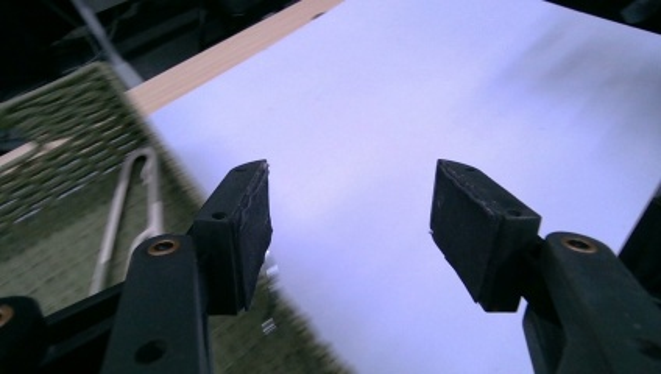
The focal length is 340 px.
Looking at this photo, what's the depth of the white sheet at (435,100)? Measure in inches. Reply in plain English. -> Roughly 17.0 inches from the viewpoint.
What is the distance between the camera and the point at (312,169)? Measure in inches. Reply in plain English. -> Roughly 14.8 inches.
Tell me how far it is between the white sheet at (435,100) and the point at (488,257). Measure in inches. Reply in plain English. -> Close to 15.2 inches.
